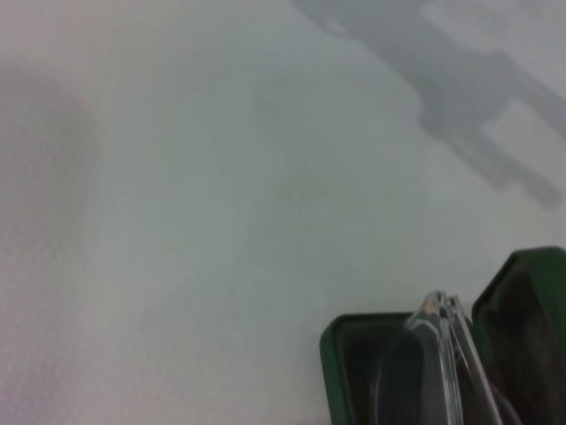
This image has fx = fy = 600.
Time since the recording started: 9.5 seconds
- From the camera, how far is the surface at (x=375, y=262) (cm)?
- around 26.8 cm
- From where this photo was taken, how far away is the case near (x=345, y=359) (cm)?
- around 21.8 cm
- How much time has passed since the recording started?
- 9.5 seconds
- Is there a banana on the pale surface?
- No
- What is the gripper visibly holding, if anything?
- Nothing that can be seen
- Give the depth of the surface at (x=170, y=132) relative to the camera. [cm]
- around 27.6 cm
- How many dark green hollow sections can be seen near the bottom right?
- Two
- How much is the distance from the surface at (x=32, y=352) to the case near (x=345, y=359) (cm)?
- around 11.0 cm
